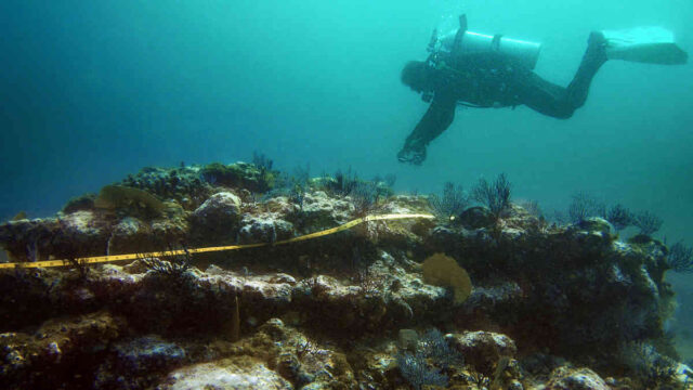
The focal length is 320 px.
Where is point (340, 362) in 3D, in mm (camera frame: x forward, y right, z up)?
(2986, -56, -1584)

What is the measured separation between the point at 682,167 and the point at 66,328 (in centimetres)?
11468

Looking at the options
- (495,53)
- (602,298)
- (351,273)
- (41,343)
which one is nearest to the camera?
(41,343)

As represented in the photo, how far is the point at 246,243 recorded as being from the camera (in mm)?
4078

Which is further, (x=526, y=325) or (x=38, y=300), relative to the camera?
(x=526, y=325)

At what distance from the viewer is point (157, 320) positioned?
2.75 m

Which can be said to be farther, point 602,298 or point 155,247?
point 602,298

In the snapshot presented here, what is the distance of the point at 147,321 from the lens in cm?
273

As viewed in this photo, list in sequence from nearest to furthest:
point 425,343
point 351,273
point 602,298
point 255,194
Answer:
point 425,343, point 351,273, point 602,298, point 255,194

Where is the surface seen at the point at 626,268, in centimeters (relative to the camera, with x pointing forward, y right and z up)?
(533, 473, -123)

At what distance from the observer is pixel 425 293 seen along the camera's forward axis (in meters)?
4.06

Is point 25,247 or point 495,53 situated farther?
point 495,53

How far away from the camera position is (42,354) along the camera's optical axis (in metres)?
2.24

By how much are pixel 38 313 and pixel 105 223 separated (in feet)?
5.09

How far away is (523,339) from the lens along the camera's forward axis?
4824mm

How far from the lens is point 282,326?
3.10m

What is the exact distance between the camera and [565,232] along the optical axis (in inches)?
204

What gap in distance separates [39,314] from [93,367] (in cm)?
77

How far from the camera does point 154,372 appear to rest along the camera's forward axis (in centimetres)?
245

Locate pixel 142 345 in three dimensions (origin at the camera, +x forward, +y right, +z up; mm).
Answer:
(2539, -1643, -1207)

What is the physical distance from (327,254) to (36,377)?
298cm

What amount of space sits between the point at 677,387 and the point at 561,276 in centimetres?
187

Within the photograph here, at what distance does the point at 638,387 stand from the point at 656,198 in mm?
88232
